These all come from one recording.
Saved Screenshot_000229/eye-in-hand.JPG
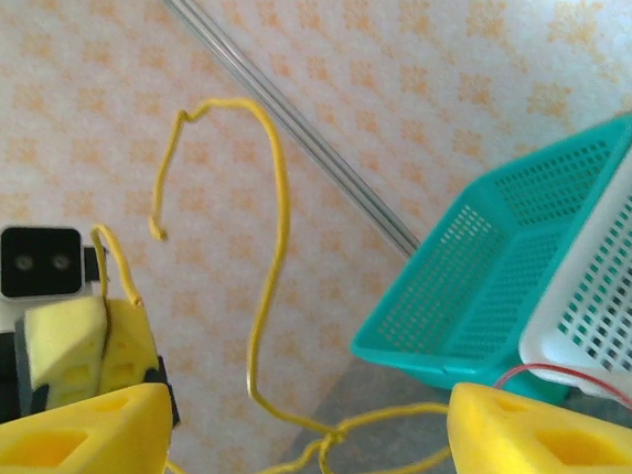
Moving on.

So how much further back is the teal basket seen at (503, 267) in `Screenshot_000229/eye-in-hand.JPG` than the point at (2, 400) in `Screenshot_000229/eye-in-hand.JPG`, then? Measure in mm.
421
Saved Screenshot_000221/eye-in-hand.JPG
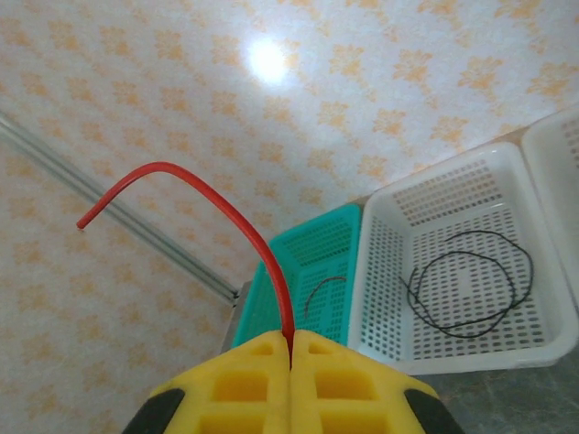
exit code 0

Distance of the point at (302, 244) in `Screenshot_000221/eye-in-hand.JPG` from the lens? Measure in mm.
807
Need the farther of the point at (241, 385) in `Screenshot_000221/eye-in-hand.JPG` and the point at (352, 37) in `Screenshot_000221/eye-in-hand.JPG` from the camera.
point at (352, 37) in `Screenshot_000221/eye-in-hand.JPG`
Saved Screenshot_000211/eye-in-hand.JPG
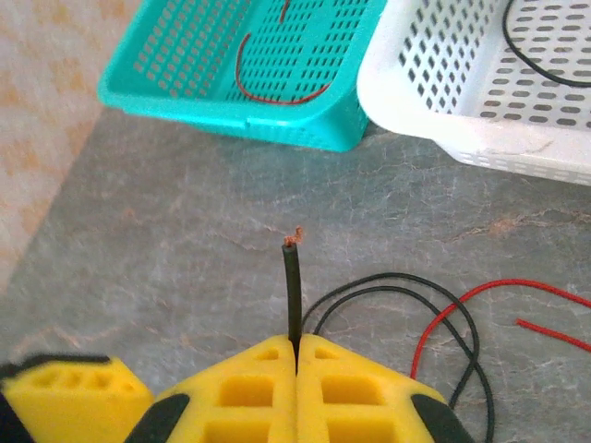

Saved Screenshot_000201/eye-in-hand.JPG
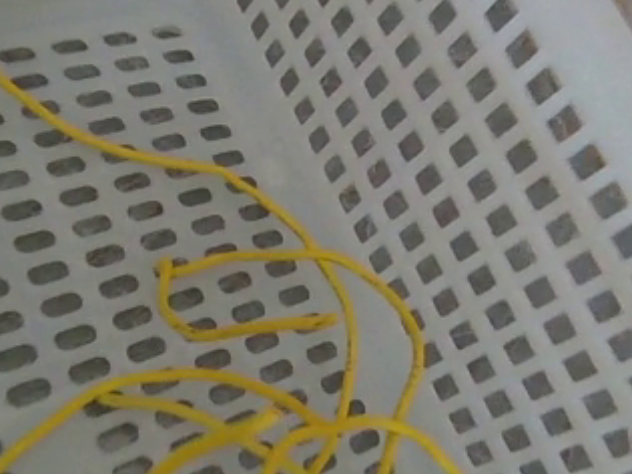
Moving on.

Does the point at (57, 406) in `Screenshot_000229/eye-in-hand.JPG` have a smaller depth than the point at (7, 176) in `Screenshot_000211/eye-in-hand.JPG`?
yes
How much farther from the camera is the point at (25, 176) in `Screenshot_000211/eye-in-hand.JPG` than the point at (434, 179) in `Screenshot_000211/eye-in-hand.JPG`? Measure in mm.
269
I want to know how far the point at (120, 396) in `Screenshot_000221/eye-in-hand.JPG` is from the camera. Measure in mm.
749
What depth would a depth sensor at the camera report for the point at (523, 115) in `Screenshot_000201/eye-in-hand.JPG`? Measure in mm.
190
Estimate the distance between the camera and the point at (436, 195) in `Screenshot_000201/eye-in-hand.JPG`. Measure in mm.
212
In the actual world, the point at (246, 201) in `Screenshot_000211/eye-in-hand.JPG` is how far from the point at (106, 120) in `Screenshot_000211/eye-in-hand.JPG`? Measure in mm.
309
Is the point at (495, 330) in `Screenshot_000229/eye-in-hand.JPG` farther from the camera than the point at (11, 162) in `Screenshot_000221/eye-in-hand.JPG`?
no
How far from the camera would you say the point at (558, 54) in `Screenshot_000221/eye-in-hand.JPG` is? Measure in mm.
462
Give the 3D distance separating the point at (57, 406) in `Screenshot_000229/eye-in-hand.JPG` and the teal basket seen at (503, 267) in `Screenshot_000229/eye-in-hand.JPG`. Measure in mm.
585
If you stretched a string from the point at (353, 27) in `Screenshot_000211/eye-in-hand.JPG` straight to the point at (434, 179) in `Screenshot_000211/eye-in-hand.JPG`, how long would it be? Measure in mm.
186
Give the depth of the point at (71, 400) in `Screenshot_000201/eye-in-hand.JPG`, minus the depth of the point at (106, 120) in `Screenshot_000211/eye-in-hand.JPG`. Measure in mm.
-317
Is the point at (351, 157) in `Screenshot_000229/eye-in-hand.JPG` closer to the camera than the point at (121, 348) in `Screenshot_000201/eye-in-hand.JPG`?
no
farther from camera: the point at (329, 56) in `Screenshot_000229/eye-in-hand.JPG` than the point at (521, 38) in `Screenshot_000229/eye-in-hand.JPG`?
yes
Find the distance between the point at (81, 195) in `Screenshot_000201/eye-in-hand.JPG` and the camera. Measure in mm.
224
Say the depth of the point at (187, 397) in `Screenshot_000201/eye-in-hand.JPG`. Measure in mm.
207
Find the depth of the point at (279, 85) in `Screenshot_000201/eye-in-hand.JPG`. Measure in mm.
248
